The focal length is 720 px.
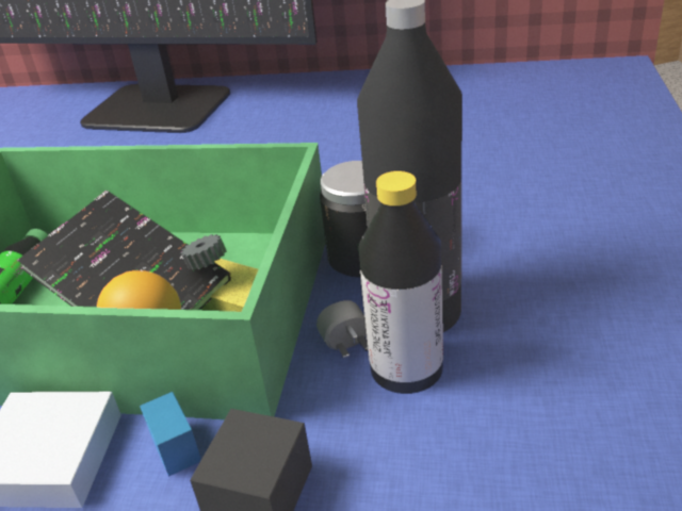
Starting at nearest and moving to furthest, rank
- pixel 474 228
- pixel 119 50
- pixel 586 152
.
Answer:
pixel 474 228 < pixel 586 152 < pixel 119 50

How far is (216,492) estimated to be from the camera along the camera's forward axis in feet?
1.717

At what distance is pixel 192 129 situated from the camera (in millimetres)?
1139

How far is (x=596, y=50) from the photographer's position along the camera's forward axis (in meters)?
1.218

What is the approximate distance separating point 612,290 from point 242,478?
16.81 inches

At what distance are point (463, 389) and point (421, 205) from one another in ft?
0.555

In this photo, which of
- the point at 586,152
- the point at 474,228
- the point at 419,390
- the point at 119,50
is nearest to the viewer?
the point at 419,390

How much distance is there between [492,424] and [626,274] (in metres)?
0.254

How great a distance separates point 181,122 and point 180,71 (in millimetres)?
225

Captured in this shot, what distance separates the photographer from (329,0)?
4.005 feet

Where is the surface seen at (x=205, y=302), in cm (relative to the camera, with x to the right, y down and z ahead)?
(-13.7, 4.8, 72.6)

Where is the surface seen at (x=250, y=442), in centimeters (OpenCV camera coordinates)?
(-6.9, 14.3, 54.8)

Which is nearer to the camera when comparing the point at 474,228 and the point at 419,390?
the point at 419,390

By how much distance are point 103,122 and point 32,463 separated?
72.7 cm

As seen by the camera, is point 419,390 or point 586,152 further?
point 586,152

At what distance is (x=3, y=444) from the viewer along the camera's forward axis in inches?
23.59

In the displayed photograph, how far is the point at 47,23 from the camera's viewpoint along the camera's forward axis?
46.58 inches

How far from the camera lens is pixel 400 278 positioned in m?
0.571

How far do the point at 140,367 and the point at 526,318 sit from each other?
0.370 meters

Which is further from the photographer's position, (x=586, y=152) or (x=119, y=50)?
(x=119, y=50)

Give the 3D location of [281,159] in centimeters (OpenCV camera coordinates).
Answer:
(-6.7, -10.9, 81.1)

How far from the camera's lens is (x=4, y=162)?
34.36 inches

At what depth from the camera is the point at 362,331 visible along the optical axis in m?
0.695
